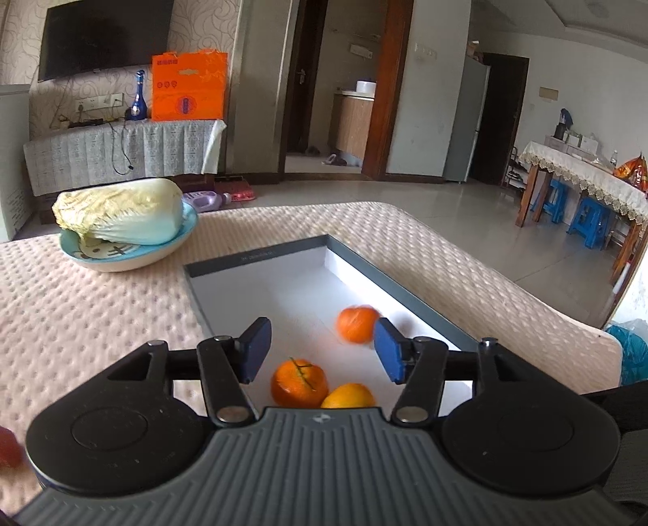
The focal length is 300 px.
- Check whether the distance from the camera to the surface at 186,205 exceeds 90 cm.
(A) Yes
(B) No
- (B) No
